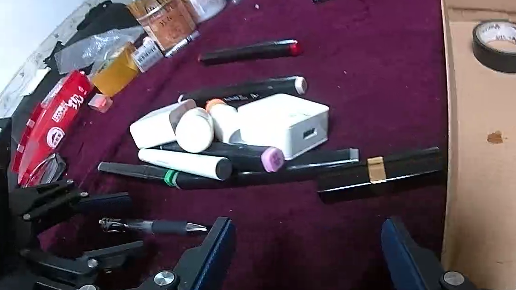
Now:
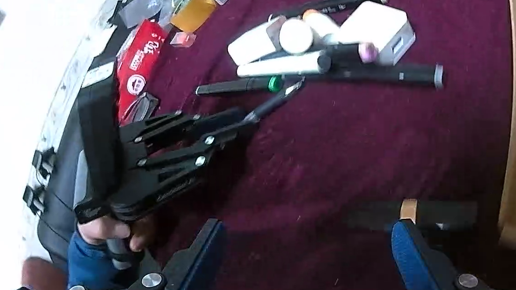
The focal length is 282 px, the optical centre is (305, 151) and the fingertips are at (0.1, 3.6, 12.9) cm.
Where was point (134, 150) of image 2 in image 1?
[22, 228]
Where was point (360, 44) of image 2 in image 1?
[264, 152]
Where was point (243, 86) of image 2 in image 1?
[140, 173]
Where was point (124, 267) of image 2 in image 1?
out of view
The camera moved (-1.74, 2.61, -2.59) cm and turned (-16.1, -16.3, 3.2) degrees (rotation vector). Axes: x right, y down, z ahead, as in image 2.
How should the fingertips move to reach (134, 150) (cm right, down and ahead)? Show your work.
Same point in image 1: (22, 228)
Lens distortion: too large to triangulate
Estimated depth ≈ 21.9 cm
Right of the camera ≈ -15.3 cm
Down from the camera ≈ -0.1 cm
From the fingertips = (right, down, depth) - fingertips = (-15.3, -0.1, 21.9) - (0.1, 3.6, 12.9) = (-15.4, -3.7, 9.0) cm
Between the fingers? no
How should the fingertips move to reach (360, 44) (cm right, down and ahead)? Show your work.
Same point in image 1: (264, 152)
Lens distortion: too large to triangulate
Estimated depth ≈ 17.9 cm
Right of the camera ≈ 3.7 cm
Down from the camera ≈ -7.3 cm
From the fingertips = (right, down, depth) - fingertips = (3.7, -7.3, 17.9) - (0.1, 3.6, 12.9) = (3.6, -10.9, 5.0) cm
Between the fingers? no
